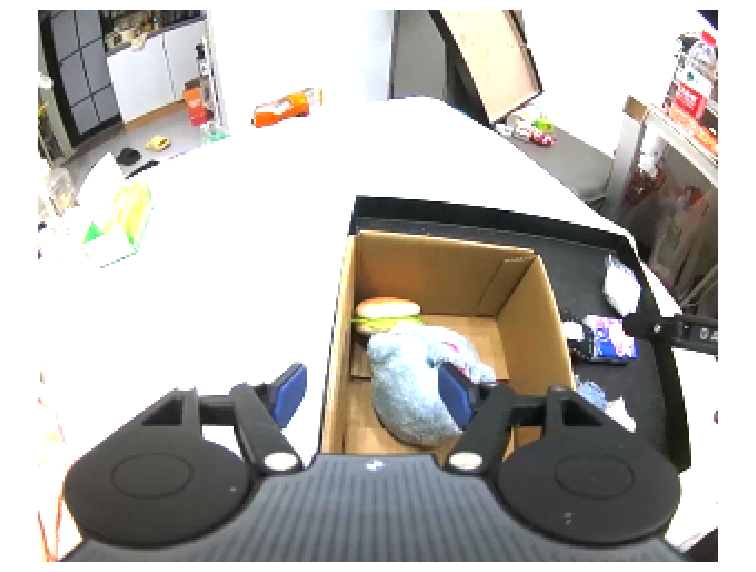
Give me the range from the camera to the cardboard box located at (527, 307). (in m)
About 0.241 m.

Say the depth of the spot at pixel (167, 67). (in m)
1.516 m, roughly.

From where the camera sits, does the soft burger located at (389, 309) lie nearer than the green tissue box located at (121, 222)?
yep

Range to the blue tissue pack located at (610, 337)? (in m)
Its depth is about 0.275 m.

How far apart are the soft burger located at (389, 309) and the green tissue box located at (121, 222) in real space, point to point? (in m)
The distance is about 0.394 m.

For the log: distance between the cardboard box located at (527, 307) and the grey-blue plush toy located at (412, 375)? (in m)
roughly 0.120 m

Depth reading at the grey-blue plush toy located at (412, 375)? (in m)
Around 0.195 m.

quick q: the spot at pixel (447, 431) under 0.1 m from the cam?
nope

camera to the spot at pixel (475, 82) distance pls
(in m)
0.602 m.

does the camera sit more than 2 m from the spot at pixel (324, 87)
nope

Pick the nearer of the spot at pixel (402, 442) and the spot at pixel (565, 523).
The spot at pixel (565, 523), it seems.

